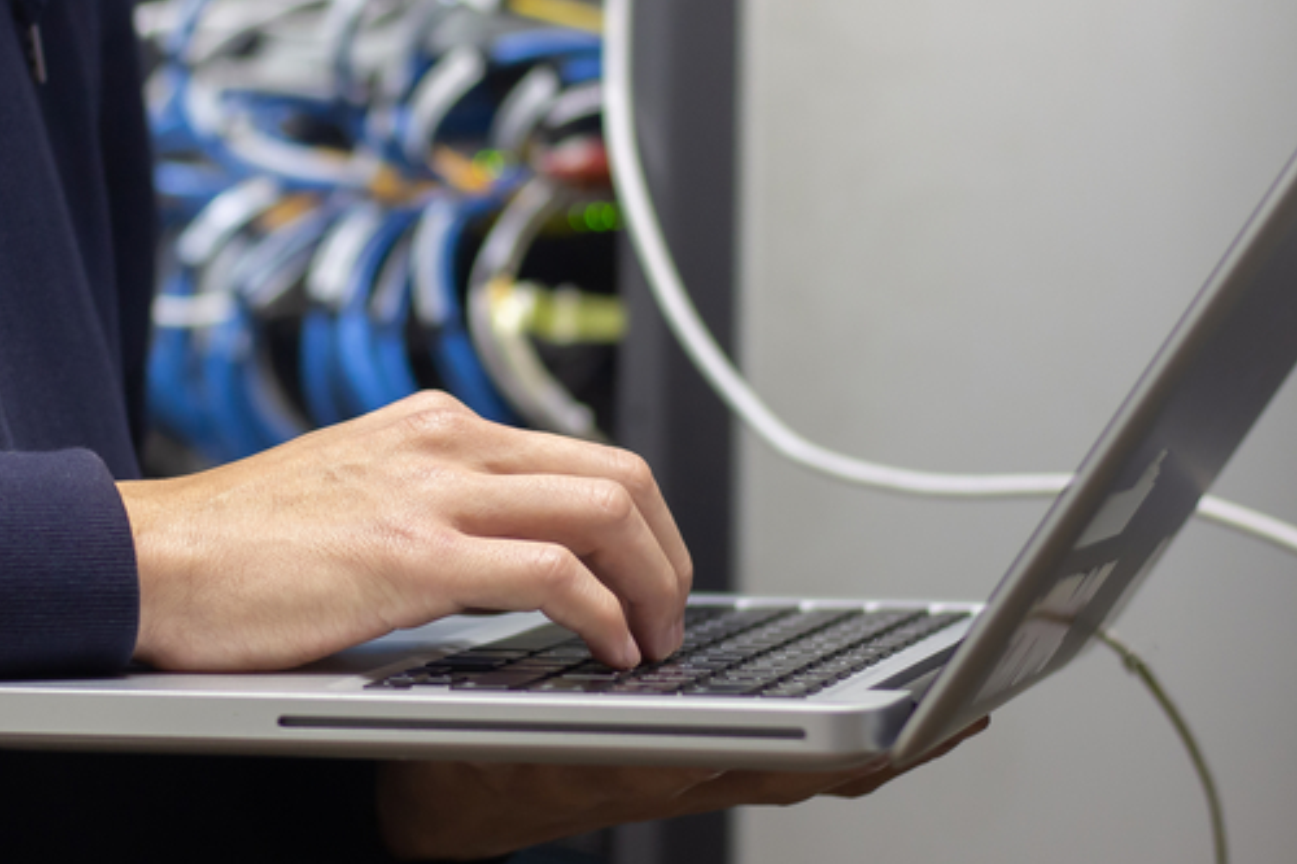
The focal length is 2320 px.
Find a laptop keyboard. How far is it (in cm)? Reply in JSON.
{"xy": [699, 662], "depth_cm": 58.7}
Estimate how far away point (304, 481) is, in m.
0.581
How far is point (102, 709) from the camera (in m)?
0.520
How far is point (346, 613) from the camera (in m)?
0.560
